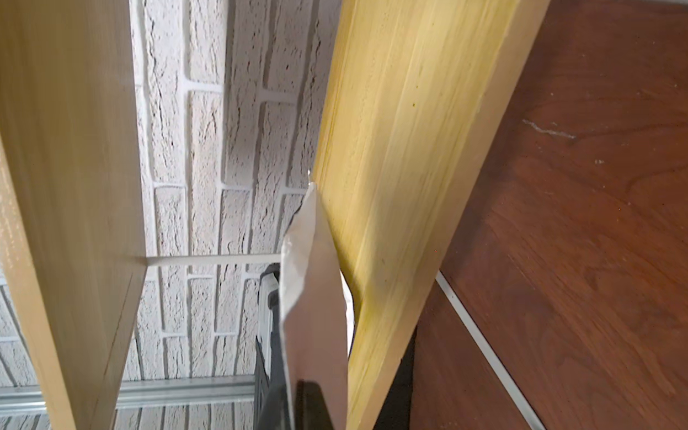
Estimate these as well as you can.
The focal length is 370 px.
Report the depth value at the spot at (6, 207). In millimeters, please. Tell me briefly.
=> 113 mm, roughly.
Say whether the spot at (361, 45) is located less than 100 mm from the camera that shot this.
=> no
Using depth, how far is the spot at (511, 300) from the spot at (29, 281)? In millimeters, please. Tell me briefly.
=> About 345 mm apart.
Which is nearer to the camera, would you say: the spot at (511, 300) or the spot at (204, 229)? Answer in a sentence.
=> The spot at (511, 300) is closer.
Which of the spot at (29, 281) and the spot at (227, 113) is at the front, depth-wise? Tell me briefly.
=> Should be the spot at (29, 281).
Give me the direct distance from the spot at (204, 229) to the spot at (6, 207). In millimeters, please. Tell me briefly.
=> Straight line: 441 mm.
